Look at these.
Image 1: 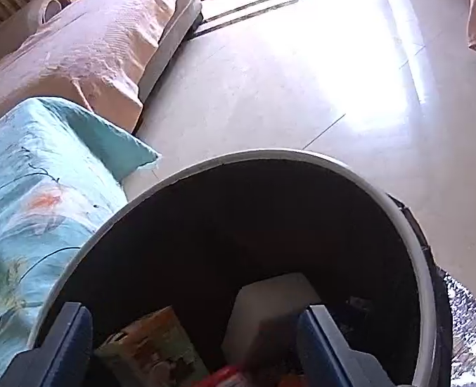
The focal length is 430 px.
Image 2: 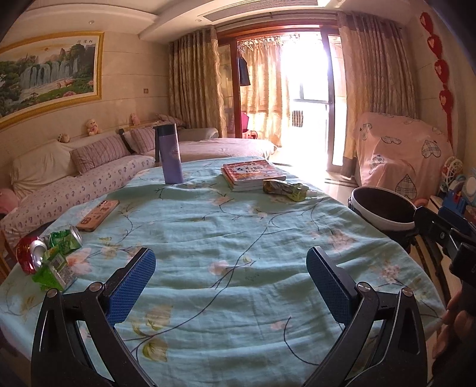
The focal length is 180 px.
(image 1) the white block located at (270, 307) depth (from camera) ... 25.4 centimetres.
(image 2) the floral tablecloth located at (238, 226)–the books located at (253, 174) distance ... 22.8 centimetres.
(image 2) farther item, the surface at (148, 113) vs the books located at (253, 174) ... The surface at (148, 113).
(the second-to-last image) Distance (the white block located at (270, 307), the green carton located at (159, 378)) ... 7.8 centimetres.
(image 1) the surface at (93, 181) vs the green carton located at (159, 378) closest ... The green carton located at (159, 378).
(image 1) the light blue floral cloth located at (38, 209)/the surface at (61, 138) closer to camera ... The light blue floral cloth located at (38, 209).
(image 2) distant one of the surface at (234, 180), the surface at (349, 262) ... The surface at (234, 180).
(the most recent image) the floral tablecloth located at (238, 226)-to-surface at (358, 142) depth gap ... 118.3 centimetres.
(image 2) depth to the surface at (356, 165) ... 174.4 centimetres.
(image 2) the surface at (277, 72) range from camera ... 302.8 centimetres.
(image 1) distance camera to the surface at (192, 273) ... 26.7 centimetres.
